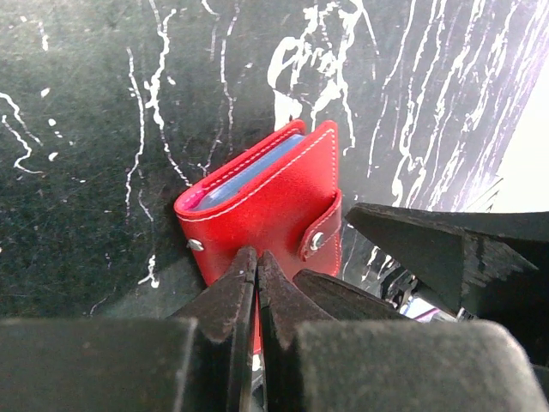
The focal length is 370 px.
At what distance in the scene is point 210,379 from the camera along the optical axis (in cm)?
4.6

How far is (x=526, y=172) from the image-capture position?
599 millimetres

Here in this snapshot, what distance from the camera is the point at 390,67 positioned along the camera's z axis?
0.21 metres

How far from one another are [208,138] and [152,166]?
0.02 meters

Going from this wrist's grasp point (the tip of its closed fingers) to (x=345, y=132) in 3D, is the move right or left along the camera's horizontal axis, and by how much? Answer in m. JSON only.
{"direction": "right", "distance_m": 0.046}

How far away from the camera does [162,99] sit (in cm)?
11.5

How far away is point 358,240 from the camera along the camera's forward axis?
0.931ft

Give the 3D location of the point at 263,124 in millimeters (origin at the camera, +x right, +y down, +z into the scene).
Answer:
(-5, -34, 154)

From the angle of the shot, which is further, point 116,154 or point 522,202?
point 522,202

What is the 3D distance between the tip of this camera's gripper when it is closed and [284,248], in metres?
0.02

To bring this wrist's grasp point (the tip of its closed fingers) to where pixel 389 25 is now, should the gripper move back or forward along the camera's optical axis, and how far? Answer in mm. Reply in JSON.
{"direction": "forward", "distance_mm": 45}

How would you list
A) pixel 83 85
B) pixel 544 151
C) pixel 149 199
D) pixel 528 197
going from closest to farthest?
pixel 83 85 → pixel 149 199 → pixel 544 151 → pixel 528 197

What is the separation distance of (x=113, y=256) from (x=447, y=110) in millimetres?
287

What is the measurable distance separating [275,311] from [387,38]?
0.560ft

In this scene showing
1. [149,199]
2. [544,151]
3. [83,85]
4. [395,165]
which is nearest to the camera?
[83,85]

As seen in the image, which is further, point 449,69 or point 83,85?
point 449,69

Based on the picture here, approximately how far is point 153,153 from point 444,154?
31.0 cm

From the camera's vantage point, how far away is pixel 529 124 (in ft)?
1.87

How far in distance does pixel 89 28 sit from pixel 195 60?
0.03 m

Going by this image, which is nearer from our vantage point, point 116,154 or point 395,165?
point 116,154

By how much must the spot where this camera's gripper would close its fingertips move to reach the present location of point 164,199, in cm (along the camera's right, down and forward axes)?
(-3.2, -2.1, -1.8)

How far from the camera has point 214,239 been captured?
0.14 metres

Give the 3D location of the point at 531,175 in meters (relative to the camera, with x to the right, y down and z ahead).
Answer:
(0.406, -0.048, 0.596)

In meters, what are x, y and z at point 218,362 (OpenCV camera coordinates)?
(-0.007, 0.019, 0.046)

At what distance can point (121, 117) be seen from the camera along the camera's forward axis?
0.11m

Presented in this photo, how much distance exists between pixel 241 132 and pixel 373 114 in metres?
0.10

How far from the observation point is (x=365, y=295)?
140 millimetres
